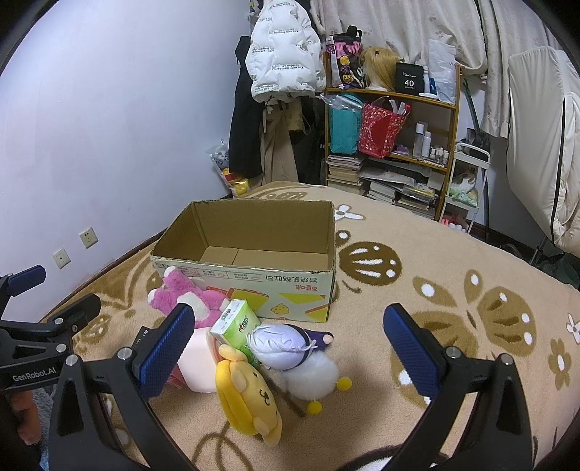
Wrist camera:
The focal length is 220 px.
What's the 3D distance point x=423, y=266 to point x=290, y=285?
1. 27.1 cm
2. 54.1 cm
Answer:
1. 27.1 cm
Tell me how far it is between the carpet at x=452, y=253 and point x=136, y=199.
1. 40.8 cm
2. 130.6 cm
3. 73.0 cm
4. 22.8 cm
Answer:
2. 130.6 cm
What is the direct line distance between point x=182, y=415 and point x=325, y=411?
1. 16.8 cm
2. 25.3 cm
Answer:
1. 16.8 cm
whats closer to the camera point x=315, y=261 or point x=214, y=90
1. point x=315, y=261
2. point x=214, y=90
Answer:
1. point x=315, y=261
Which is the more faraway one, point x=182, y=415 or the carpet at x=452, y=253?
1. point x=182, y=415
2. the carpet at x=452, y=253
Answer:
2. the carpet at x=452, y=253
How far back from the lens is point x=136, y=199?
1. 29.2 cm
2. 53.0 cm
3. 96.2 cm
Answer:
3. 96.2 cm
